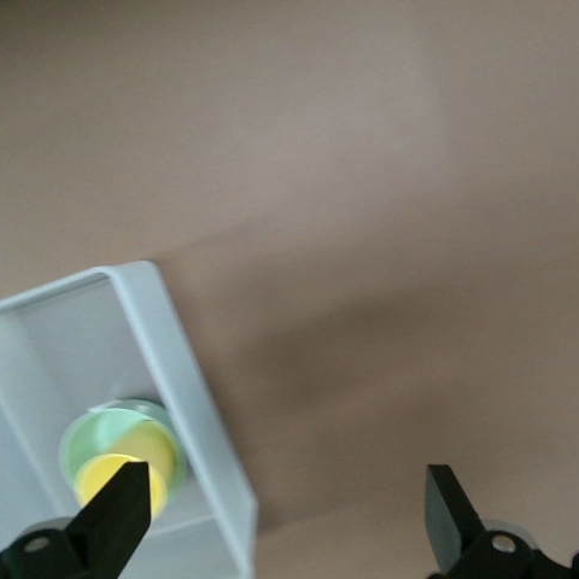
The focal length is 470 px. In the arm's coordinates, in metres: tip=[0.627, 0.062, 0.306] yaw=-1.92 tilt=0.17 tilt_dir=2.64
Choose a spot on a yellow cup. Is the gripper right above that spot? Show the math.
Yellow cup: at (145, 440)
Where the gripper would land: (317, 278)
Error right in the image ~ -0.168 m
Error up in the image ~ -0.147 m
Image right, in the arm's axes = (cos(yaw), sin(yaw)) = (cos(-1.92), sin(-1.92)) = (-0.342, -0.940)
Image up, in the arm's axes = (-sin(yaw), cos(yaw)) = (0.940, -0.342)
Move = error right * image right + error up * image up = -0.168 * (-0.342, -0.940) + (-0.147) * (0.940, -0.342) = (-0.081, 0.208) m
Goal = tip + move = (0.627, 0.062) + (-0.081, 0.208) = (0.546, 0.270) m
Distance to move = sqrt((-0.081)**2 + 0.208**2) = 0.223 m
Lined up (within 0.02 m)? 0.223 >= 0.02, so no
